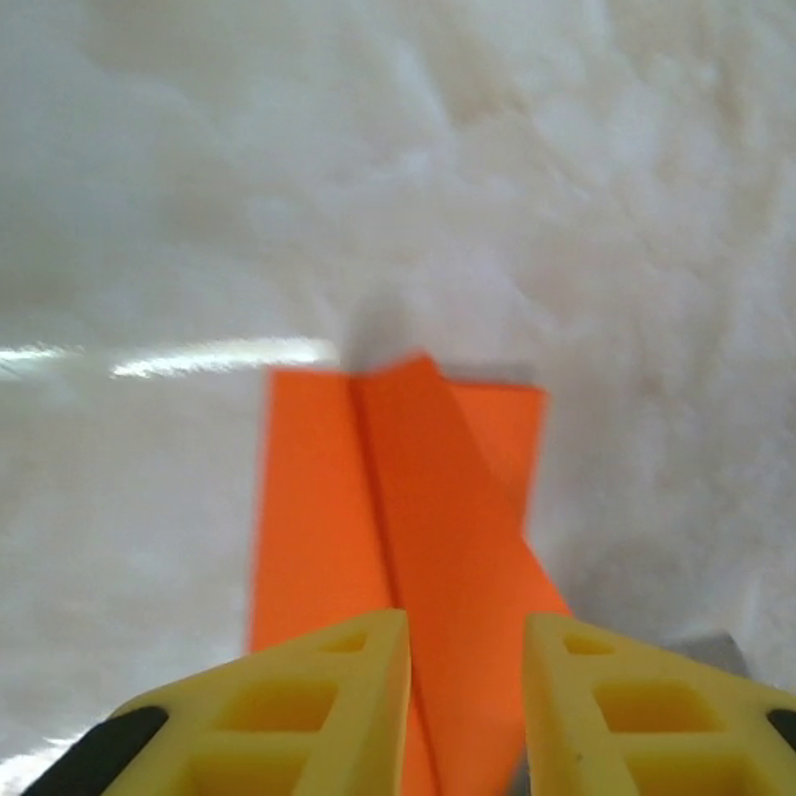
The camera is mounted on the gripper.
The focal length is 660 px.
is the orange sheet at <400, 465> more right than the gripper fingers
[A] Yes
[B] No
B
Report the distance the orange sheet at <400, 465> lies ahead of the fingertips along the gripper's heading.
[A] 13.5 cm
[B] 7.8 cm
B
